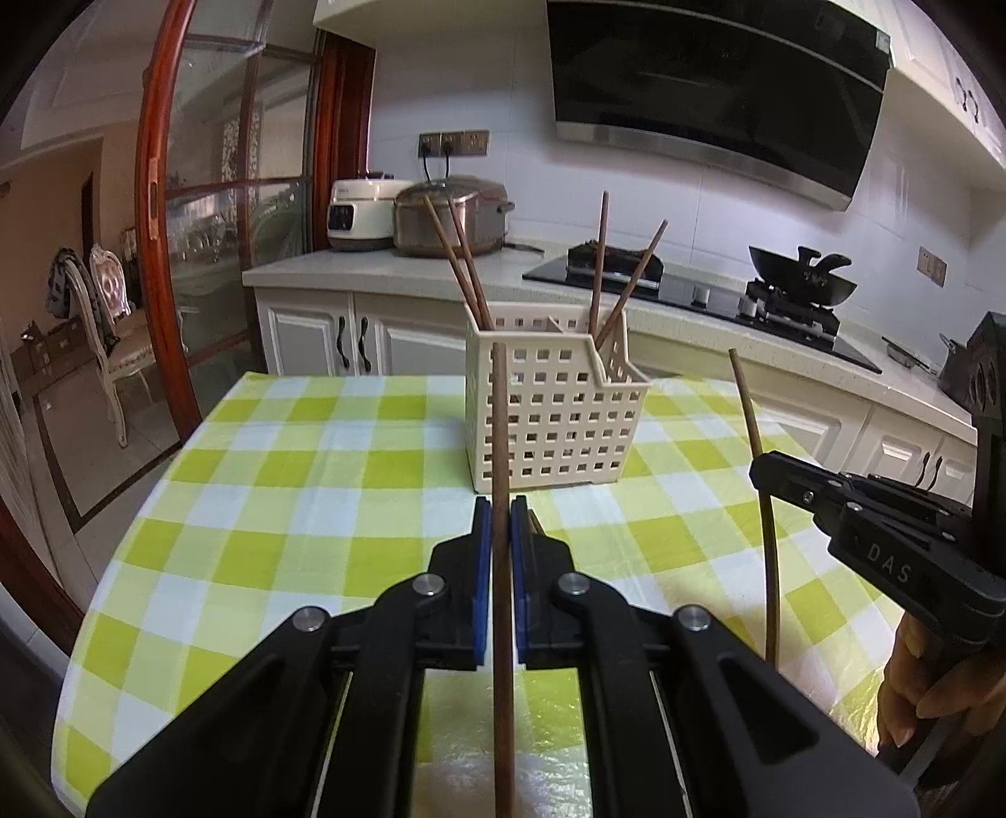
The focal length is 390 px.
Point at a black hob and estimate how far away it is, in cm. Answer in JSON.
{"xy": [693, 302], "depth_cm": 65.3}
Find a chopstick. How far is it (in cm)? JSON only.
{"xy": [637, 274], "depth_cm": 32.8}
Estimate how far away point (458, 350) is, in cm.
75.7
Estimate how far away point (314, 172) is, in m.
1.078
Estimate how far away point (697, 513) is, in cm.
32.3
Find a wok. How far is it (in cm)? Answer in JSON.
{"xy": [805, 282], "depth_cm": 60.4}
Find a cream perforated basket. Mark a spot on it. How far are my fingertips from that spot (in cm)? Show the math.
Where the fingertips would meet: pixel (501, 515), depth ≈ 13.1 cm
Cream perforated basket: pixel (578, 399), depth ≈ 30.1 cm
Ahead = object depth − fingertip depth = 30.1 − 13.1 = 17.0 cm
Right of the fingertips ≈ 6.0 cm
Down from the fingertips ≈ -4.7 cm
Straight-line distance = √(ahead² + right² + down²) = √(17.0² + 6.0² + (-4.7)²) = 18.6 cm
